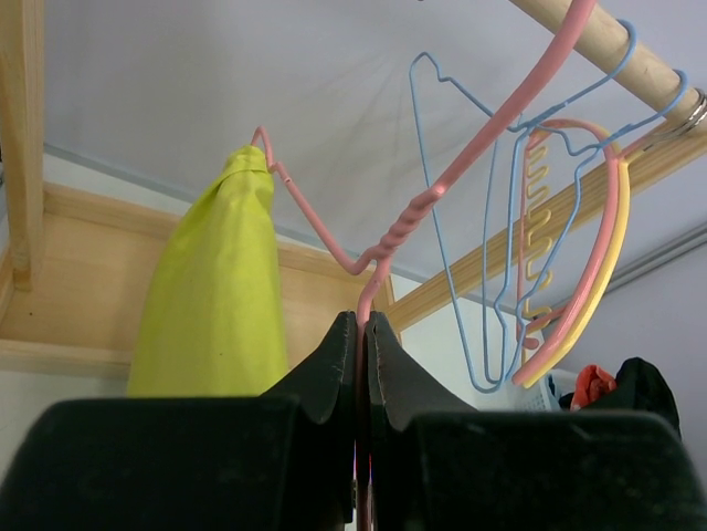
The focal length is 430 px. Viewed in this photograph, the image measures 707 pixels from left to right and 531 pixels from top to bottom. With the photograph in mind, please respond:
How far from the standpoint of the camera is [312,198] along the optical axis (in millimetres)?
775

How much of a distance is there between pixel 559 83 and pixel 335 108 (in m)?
0.319

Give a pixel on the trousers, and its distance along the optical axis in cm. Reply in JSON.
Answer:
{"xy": [217, 299], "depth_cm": 24.1}

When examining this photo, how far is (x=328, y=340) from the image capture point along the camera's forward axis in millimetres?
113

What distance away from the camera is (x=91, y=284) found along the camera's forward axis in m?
0.572

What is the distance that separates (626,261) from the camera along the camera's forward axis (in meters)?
0.967

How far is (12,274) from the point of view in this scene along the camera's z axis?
0.495 metres

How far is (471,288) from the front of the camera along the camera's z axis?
0.616 meters

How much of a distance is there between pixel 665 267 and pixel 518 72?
627 millimetres

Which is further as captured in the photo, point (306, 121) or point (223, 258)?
point (306, 121)

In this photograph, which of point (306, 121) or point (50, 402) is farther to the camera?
point (306, 121)

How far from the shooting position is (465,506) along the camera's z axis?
29 mm

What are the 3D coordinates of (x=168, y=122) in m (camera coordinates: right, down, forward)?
(-0.284, -0.214, 0.637)

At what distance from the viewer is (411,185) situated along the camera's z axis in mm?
757

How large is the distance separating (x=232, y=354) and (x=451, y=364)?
704 millimetres

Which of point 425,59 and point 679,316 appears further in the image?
point 679,316

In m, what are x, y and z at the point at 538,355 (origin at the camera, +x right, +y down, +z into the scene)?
(0.145, 0.072, 0.348)

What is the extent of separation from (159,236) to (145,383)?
472mm

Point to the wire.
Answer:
(419, 206)
